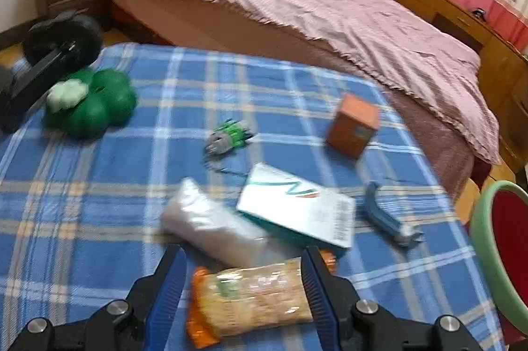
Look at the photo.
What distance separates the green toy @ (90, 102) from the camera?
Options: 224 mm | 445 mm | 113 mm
224 mm
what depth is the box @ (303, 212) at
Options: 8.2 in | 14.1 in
8.2 in
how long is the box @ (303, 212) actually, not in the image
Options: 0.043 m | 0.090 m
0.090 m
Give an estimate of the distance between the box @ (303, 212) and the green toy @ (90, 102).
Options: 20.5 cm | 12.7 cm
20.5 cm
